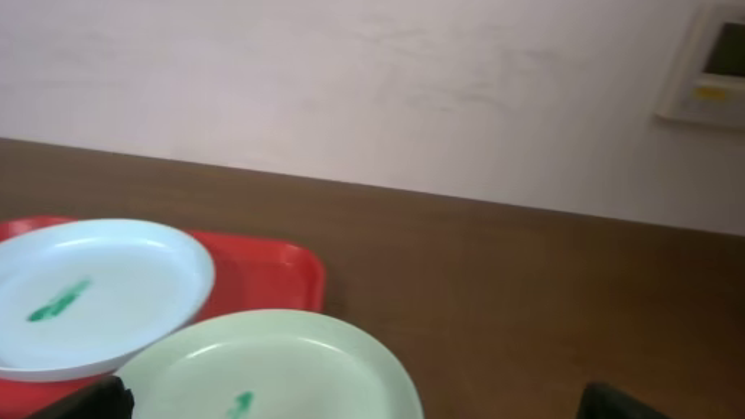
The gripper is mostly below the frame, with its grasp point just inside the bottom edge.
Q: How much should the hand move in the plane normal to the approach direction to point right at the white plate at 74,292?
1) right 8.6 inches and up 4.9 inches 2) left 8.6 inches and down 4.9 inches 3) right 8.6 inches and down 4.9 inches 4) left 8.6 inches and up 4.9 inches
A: 2
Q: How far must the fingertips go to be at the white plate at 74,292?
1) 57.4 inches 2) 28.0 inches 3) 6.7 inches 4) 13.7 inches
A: 4
